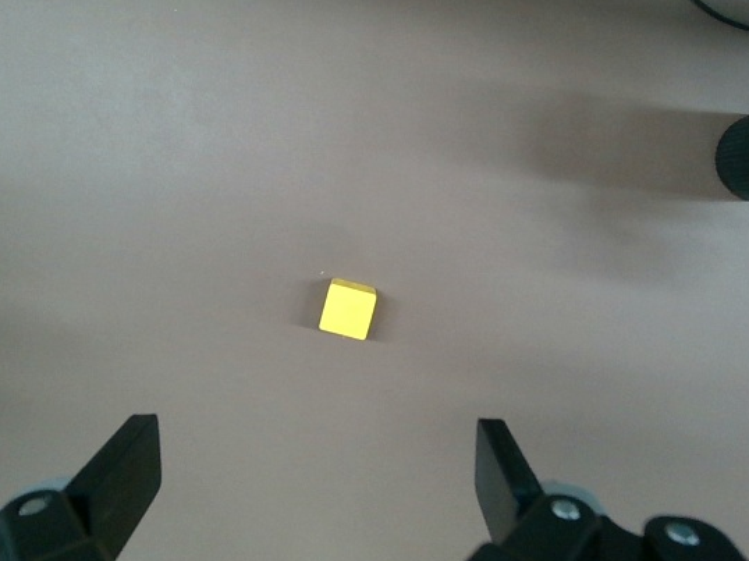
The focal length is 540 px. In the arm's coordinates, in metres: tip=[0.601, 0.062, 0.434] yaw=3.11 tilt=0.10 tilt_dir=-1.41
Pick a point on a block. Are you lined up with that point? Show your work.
Block: at (348, 311)
Going straight down, the gripper lands at: (352, 283)
Offset right in the image ≈ -0.003 m
Offset up in the image ≈ -0.024 m
Image right, in the arm's axes = (cos(yaw), sin(yaw)) = (cos(3.11), sin(3.11)) = (-1.000, 0.032)
Image up, in the arm's axes = (-sin(yaw), cos(yaw)) = (-0.032, -1.000)
Move = offset right × image right + offset up × image up = -0.003 × (-1.000, 0.032) + (-0.024) × (-0.032, -1.000) = (0.004, 0.024) m
New position = tip + move = (0.601, 0.062) + (0.004, 0.024) = (0.605, 0.086) m
Distance to move = √(0.004² + 0.024²) = 0.024 m
Lined up (within 0.02 m)? 0.024 ≥ 0.02, so no
